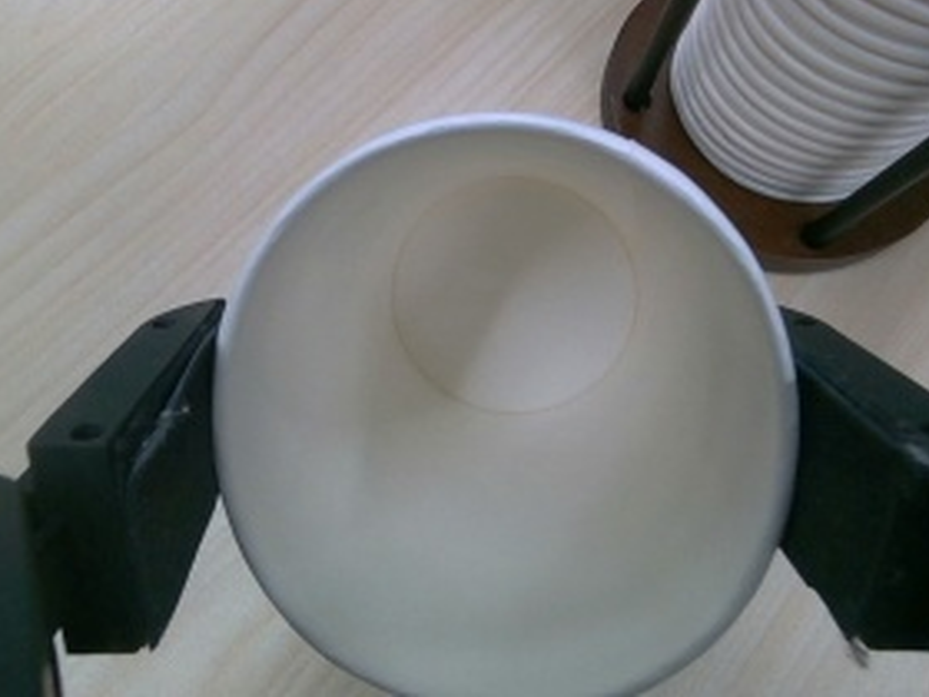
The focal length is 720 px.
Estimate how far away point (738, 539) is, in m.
0.081
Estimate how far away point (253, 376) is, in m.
0.089
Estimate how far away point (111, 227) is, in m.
0.213
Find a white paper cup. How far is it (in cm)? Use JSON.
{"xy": [505, 383], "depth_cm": 12.5}
